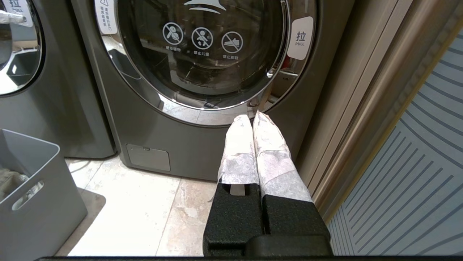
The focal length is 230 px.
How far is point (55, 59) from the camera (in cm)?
68.4
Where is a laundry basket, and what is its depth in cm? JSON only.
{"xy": [37, 226], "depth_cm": 58.3}
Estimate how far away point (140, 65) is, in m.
0.64
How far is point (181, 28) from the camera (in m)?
0.58
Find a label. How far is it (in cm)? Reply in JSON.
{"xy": [302, 24], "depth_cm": 54.9}
